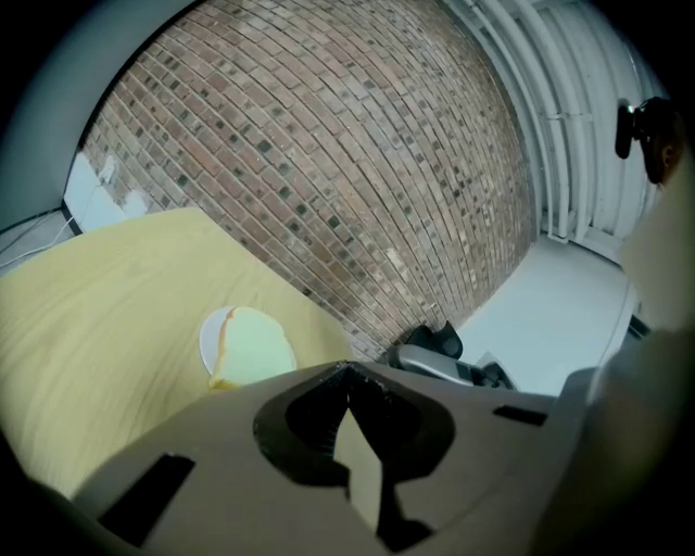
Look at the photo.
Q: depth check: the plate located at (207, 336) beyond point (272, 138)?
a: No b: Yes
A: a: No
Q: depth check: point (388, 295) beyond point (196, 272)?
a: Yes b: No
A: a: Yes
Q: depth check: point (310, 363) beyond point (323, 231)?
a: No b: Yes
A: a: No
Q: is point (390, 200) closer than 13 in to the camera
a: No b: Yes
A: a: No
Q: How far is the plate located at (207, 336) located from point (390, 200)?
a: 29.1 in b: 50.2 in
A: a: 29.1 in
